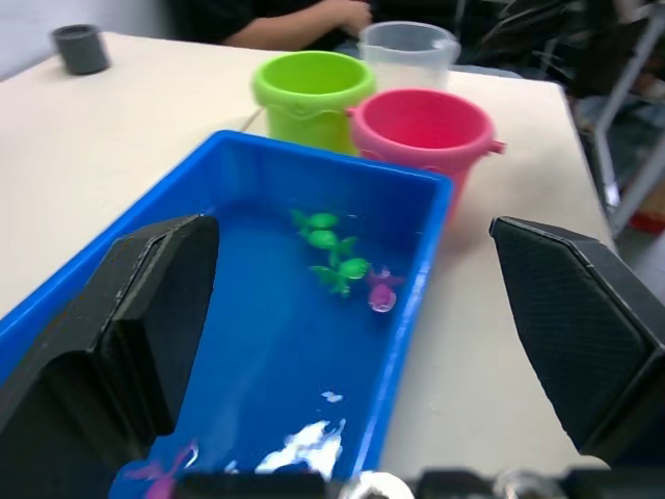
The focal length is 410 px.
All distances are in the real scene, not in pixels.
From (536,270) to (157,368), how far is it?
7.2cm

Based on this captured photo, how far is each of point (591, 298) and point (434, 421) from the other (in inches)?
7.78

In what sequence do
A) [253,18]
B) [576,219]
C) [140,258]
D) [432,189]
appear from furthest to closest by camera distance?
1. [253,18]
2. [576,219]
3. [432,189]
4. [140,258]

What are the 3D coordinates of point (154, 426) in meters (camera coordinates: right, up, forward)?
(-0.030, -0.030, 0.068)

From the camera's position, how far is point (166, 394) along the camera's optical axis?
0.067 meters

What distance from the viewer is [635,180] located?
1260 mm

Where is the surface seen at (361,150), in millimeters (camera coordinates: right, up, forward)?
(23, 76, 321)

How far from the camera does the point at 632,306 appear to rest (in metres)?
0.061

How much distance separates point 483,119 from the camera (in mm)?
329

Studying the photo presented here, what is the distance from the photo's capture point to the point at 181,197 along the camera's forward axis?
0.302 m

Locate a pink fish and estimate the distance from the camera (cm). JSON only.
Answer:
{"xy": [381, 296], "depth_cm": 28.9}

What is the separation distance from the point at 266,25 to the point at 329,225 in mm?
773

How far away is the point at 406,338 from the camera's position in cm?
20.6

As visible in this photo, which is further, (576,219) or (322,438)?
(576,219)

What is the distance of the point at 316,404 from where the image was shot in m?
0.240

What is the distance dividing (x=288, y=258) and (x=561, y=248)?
261 millimetres

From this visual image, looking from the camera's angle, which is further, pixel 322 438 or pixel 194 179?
pixel 194 179

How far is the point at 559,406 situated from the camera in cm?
7.4
